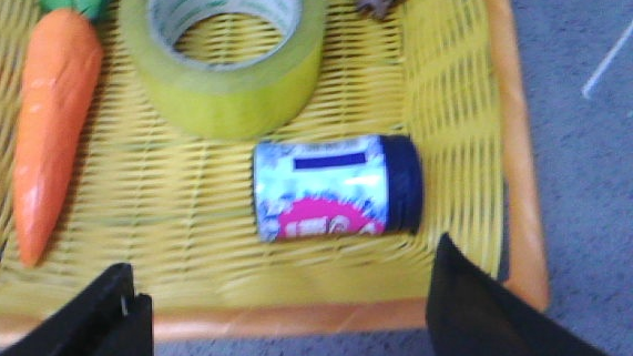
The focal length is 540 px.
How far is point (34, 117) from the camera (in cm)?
29.1
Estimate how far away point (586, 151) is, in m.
0.309
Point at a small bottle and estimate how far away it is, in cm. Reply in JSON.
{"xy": [358, 184], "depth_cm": 24.7}
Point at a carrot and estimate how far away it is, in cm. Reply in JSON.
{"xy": [64, 50], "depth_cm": 30.4}
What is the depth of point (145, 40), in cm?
28.2
